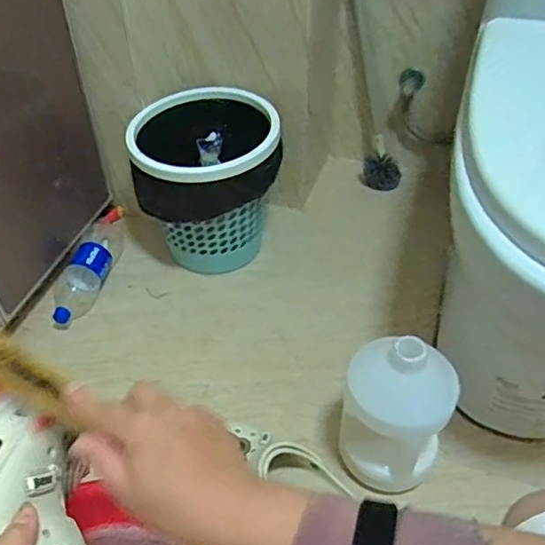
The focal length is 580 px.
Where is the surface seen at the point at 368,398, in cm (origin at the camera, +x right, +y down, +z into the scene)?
(11.5, 15.2, 71.5)

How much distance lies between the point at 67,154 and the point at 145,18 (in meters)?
0.28

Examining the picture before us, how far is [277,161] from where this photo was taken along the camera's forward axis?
1.04m

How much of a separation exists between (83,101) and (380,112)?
23.68 inches

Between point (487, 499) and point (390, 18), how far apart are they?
0.85 m

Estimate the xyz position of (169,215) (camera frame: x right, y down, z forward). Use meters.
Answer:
(-0.190, -0.104, 1.056)

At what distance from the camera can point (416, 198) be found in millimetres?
1247

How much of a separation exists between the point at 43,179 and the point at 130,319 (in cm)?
31.0

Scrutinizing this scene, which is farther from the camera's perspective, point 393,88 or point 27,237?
point 393,88

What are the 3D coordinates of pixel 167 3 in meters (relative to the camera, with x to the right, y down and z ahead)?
(-0.190, -0.482, 1.048)

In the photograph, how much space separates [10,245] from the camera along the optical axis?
1.06m

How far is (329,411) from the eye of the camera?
0.93 meters

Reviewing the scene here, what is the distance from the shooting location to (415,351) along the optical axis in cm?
69.1

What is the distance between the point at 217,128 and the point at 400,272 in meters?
0.45

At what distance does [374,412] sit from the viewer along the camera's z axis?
0.71 m

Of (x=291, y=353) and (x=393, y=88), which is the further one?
(x=393, y=88)

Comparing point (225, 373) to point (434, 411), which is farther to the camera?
point (225, 373)

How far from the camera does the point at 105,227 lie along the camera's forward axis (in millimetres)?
1179

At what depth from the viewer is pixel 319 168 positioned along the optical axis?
1.30 metres

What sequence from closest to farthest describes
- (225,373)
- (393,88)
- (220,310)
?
1. (225,373)
2. (220,310)
3. (393,88)

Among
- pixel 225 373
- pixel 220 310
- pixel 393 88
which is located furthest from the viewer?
pixel 393 88

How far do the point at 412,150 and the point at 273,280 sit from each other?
1.358ft

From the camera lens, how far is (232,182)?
1.01 m
